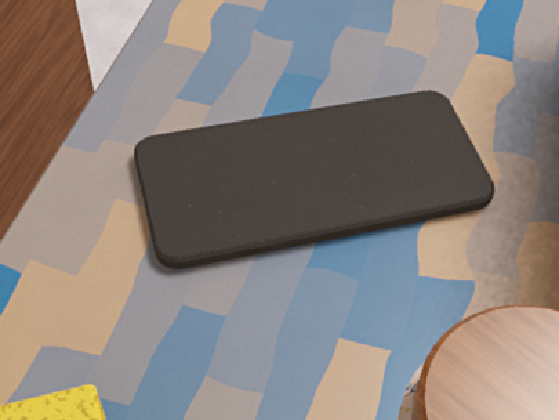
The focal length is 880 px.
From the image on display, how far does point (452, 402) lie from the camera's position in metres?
0.230

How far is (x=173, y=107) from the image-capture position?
447 mm

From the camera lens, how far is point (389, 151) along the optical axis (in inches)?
16.48

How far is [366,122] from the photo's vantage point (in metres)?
0.431

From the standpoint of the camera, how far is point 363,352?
357 mm

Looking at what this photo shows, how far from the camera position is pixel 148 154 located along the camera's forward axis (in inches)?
16.33
